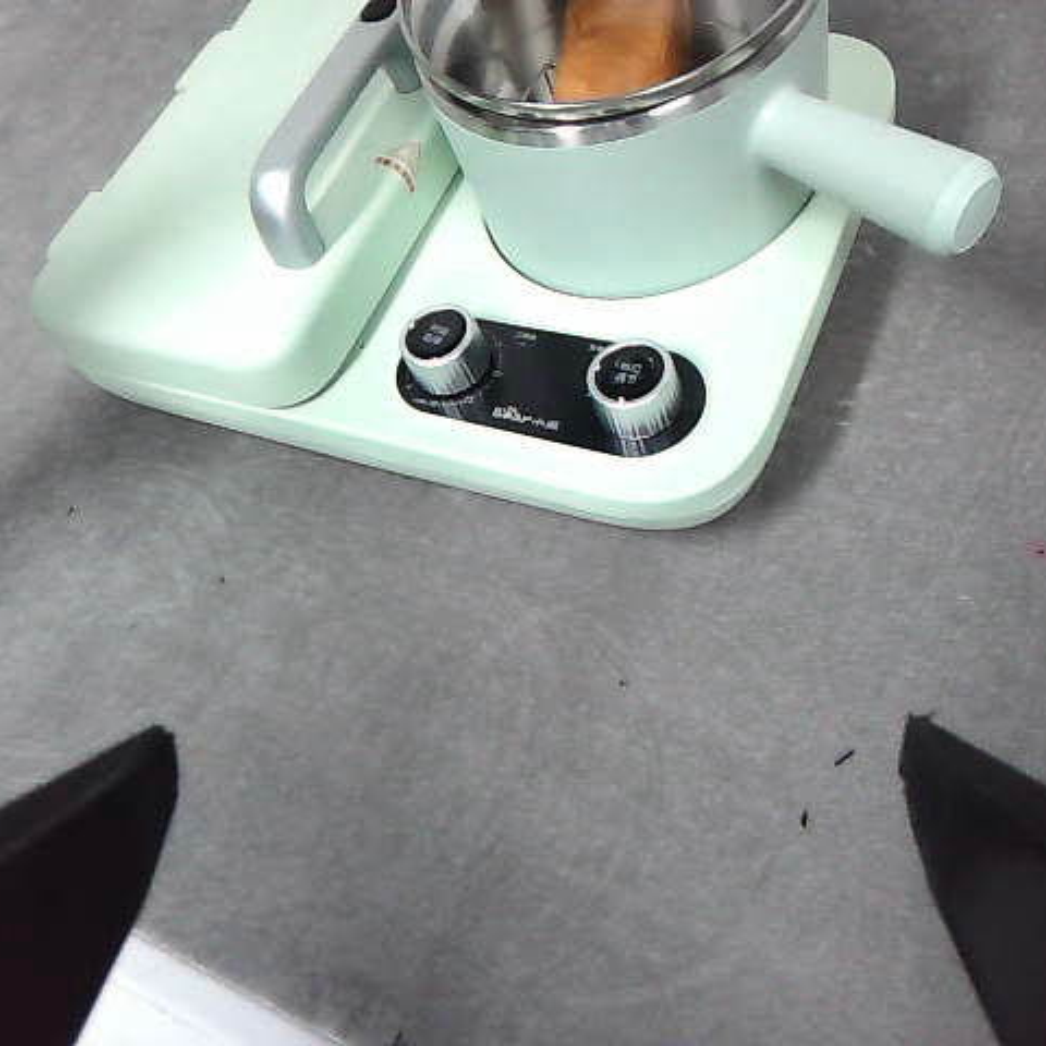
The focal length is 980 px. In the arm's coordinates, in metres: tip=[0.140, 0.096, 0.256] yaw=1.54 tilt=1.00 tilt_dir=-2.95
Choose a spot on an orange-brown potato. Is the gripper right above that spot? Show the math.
Orange-brown potato: at (624, 44)
Going straight down, the gripper lands at: (783, 1019)
Gap right in the image: about 0.001 m
Gap up in the image: about 0.306 m
Image right, in the arm's axes = (cos(yaw), sin(yaw)) = (cos(1.54), sin(1.54)) = (0.031, 1.000)
Image up, in the arm's axes = (-sin(yaw), cos(yaw)) = (-1.000, 0.031)
Move = gap right * image right + gap up * image up = 0.001 * (0.031, 1.000) + 0.306 * (-1.000, 0.031) = (-0.306, 0.010) m
Target = tip + move = (0.140, 0.096) + (-0.306, 0.010) = (-0.166, 0.106) m
Length of the move = sqrt((-0.306)^2 + 0.010^2) = 0.306 m
Lined up (within 0.02 m)? 0.306 >= 0.02, so no
